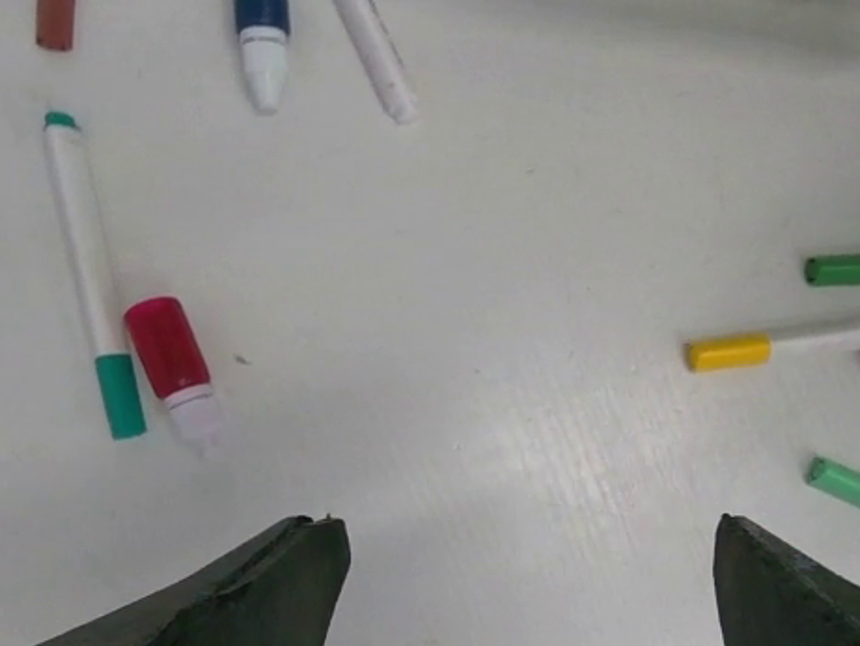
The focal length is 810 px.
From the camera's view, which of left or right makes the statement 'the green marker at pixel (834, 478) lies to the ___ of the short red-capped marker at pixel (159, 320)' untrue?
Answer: left
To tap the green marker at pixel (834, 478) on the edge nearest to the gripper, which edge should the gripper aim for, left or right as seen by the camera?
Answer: left
